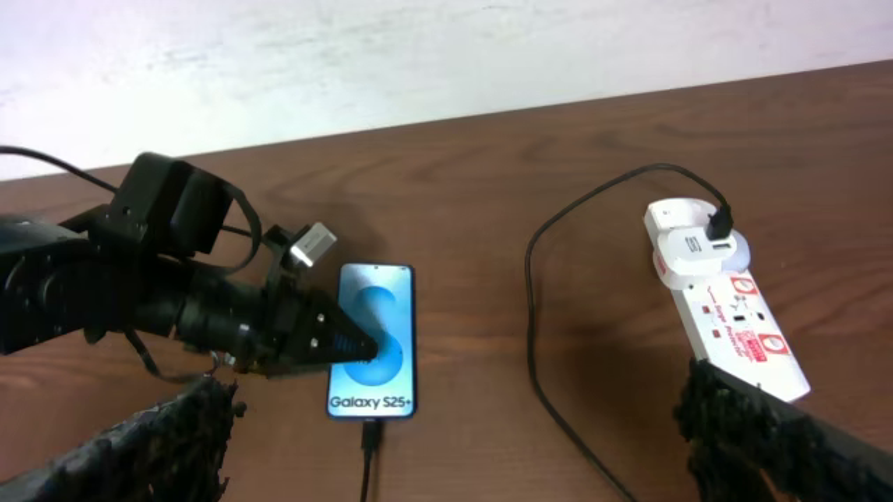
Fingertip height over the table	0.295 m
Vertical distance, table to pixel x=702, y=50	0.043 m
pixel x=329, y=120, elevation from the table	0.034 m
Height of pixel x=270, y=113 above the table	0.061 m
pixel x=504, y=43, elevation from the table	0.097 m
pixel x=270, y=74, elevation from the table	0.113 m
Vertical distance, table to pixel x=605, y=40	0.078 m
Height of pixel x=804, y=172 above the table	0.000 m
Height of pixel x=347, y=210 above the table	0.000 m
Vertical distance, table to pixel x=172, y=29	0.188 m
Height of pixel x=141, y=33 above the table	0.191 m
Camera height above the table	0.390 m
